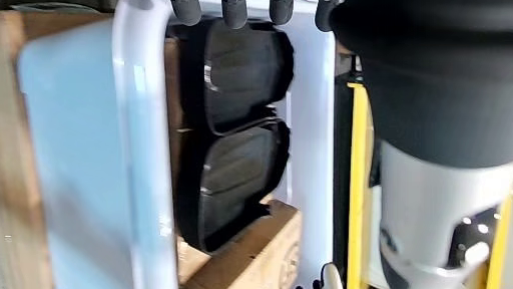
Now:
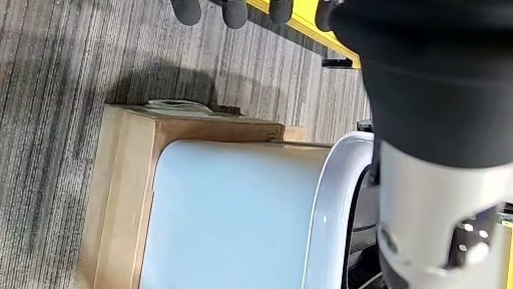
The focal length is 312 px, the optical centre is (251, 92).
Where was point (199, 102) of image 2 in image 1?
[85, 5]
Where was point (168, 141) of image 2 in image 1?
[25, 38]
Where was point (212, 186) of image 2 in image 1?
[64, 68]
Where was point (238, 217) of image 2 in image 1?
[88, 89]
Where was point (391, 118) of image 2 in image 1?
on the gripper
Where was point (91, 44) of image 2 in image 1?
out of view
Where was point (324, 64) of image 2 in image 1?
out of view
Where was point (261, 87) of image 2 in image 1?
out of view
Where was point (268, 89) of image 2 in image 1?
out of view
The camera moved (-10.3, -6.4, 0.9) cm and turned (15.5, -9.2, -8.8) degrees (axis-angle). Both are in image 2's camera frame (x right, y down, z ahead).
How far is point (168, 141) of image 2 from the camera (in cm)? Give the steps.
Same point in image 1: (25, 38)
Lens distortion: small
Without the rotation = (25, 38) rotated by (-15.5, 9.2, 8.8) degrees = (101, 97)
Shift in x = 101 − 168 = -67 px
Pixels from centre = 101 − 251 = -150 px
Depth = (focal length × move right − pixels from centre × move ahead) ÷ shift = (312 × (-10.3) − (-150) × 0.9) ÷ (-67) = (-3213.6 − (-135)) ÷ (-67) = -3078.6 ÷ (-67) = 45.9 cm
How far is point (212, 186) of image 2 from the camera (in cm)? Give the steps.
Same point in image 1: (64, 68)
Lens distortion: small
Without the rotation = (64, 68) rotated by (-15.5, 9.2, 8.8) degrees = (125, 129)
Shift in x = 125 − 212 = -87 px
Pixels from centre = 125 − 251 = -126 px
Depth = (focal length × move right − pixels from centre × move ahead) ÷ shift = (312 × (-10.3) − (-126) × 0.9) ÷ (-87) = (-3213.6 − (-113.4)) ÷ (-87) = -3100.2 ÷ (-87) = 35.6 cm
